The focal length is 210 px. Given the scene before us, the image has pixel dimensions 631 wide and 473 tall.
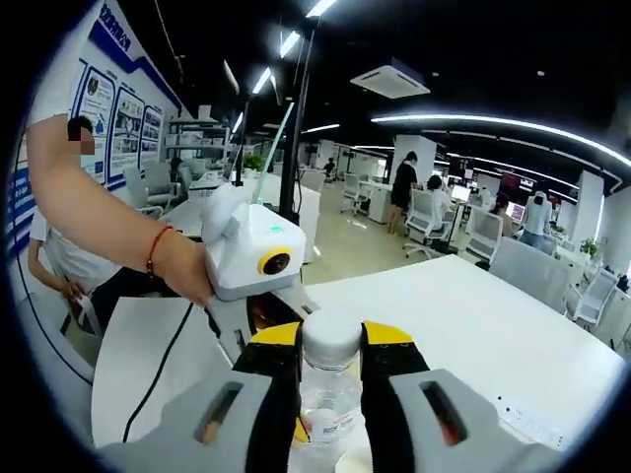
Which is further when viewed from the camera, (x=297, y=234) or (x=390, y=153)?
(x=390, y=153)

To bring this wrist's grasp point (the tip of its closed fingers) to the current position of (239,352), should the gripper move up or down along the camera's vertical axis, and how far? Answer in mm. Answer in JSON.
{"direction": "down", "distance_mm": 33}

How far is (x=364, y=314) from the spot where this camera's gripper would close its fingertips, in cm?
31.5

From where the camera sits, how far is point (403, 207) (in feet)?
10.546

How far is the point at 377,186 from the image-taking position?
4.204 m

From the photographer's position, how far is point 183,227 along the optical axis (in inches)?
13.95

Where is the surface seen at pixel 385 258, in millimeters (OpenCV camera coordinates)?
(756, 381, 2615)

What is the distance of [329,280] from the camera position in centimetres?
199.2

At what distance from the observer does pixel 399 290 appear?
1.686ft

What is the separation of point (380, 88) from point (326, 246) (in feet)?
8.966

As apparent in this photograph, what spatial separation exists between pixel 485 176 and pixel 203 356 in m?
6.233

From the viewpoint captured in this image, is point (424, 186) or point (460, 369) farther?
point (424, 186)

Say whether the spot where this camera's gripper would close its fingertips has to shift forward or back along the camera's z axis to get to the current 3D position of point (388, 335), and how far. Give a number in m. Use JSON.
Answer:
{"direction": "back", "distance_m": 0.039}

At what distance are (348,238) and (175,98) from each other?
4748mm

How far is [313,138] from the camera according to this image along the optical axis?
17.410ft

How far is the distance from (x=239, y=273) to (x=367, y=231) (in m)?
3.654

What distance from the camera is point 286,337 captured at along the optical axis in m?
0.090

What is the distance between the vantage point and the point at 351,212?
15.601 ft

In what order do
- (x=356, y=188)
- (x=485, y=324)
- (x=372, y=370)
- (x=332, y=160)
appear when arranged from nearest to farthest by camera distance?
(x=372, y=370) < (x=485, y=324) < (x=356, y=188) < (x=332, y=160)

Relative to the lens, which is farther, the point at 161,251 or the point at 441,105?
the point at 441,105

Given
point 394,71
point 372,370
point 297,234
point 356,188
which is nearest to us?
point 372,370

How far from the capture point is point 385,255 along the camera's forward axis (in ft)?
8.927

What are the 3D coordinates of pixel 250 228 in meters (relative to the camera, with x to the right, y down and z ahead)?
(-0.051, -0.001, 0.133)

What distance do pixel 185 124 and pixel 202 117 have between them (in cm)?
46.3

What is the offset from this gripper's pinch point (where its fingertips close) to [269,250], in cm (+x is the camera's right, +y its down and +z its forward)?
(-4.9, -4.1, 0.6)

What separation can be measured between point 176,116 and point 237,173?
4.083 metres

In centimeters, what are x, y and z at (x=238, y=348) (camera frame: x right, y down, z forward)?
(-6.4, 8.6, 12.2)
